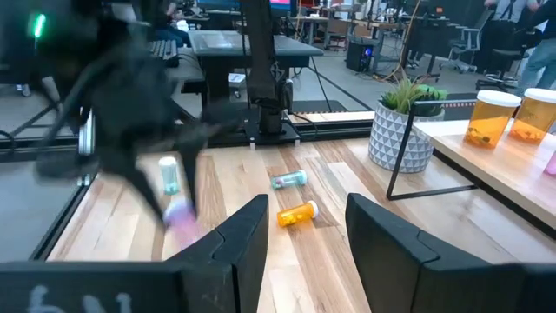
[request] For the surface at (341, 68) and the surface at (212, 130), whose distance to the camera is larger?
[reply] surface at (341, 68)
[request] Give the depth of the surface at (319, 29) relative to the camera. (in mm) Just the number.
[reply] 4960
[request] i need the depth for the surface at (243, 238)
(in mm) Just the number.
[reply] 69
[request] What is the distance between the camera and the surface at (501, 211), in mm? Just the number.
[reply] 499
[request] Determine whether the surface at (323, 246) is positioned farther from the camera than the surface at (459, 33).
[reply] No.
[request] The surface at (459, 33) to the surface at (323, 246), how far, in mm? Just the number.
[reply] 4491
